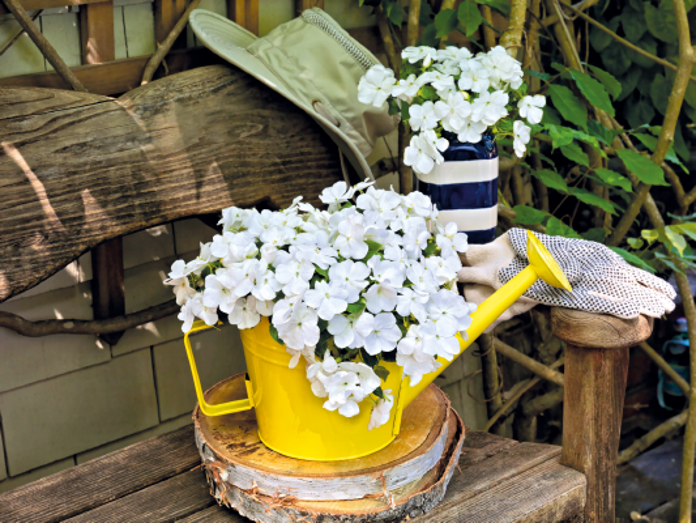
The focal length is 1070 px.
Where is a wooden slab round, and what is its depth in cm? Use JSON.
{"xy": [321, 476], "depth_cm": 103.7}
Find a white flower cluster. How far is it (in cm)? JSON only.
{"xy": [337, 286], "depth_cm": 95.5}
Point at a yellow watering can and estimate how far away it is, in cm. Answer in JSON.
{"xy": [307, 412], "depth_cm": 104.0}
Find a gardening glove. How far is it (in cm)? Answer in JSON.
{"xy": [579, 268], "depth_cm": 118.0}
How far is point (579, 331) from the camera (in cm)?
114.2
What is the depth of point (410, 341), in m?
0.97
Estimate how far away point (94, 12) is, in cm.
128.2
